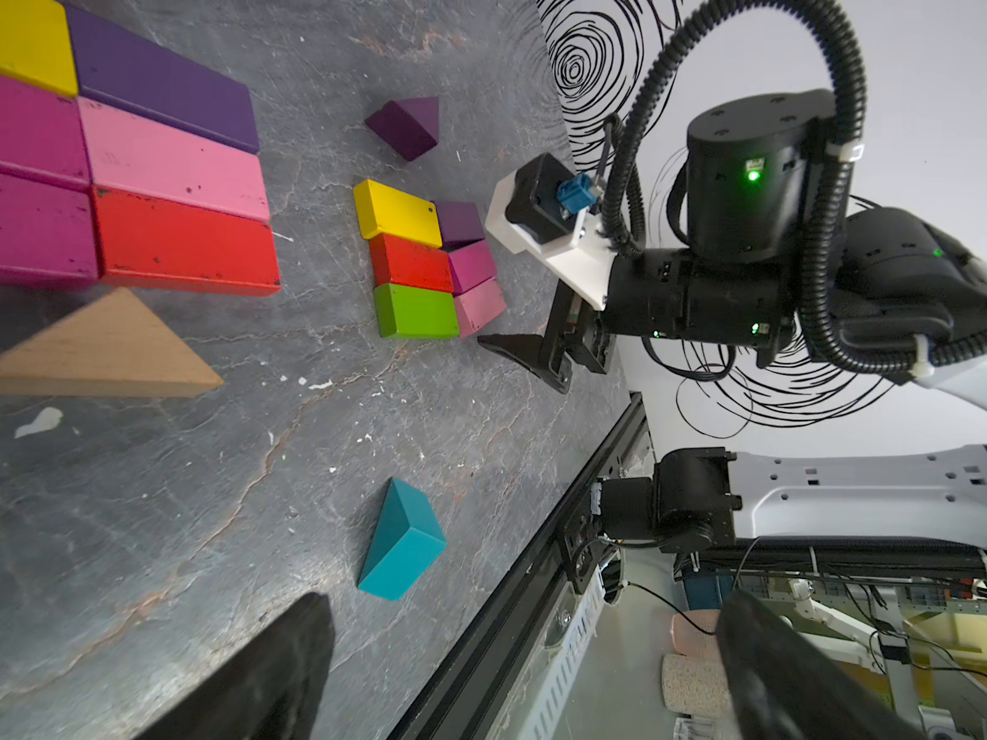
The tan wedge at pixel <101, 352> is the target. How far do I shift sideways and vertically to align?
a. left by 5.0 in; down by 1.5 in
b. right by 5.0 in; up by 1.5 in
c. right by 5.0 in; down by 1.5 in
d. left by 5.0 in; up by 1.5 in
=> d
